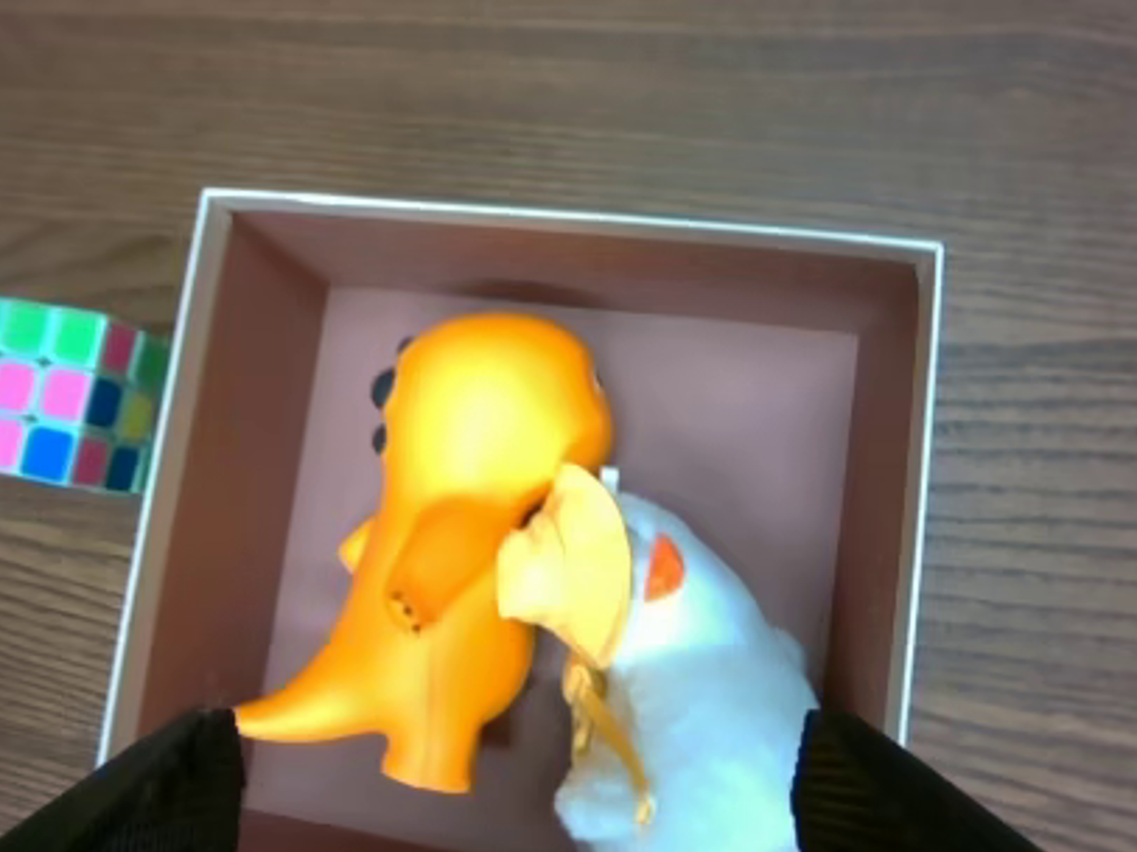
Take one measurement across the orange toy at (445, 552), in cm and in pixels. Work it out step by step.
Physical size ~ 12.7 cm
Opposite edges: (362, 733), (551, 326)
Size in pixels = sqrt((551 - 362)**2 + (733 - 326)**2) = 449 px
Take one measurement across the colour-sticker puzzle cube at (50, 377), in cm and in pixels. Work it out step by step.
Physical size ~ 5.6 cm
Opposite edges: (29, 479), (65, 306)
Size in pixels = sqrt((65 - 29)**2 + (479 - 306)**2) = 177 px
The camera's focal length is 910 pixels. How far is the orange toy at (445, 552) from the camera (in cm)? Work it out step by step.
Depth = focal length * physical size / size in pixels = 910 * 12.7 / 449 = 25.7 cm
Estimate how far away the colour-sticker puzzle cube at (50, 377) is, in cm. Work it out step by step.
Depth = focal length * physical size / size in pixels = 910 * 5.6 / 177 = 28.8 cm
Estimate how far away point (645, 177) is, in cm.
32.1
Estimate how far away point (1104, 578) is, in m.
0.28
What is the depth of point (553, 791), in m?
0.30
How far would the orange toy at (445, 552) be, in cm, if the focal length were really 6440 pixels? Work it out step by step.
Depth = focal length * physical size / size in pixels = 6440 * 12.7 / 449 = 182.2 cm
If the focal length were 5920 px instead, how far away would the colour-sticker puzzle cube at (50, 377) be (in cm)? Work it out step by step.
Depth = focal length * physical size / size in pixels = 5920 * 5.6 / 177 = 187.3 cm
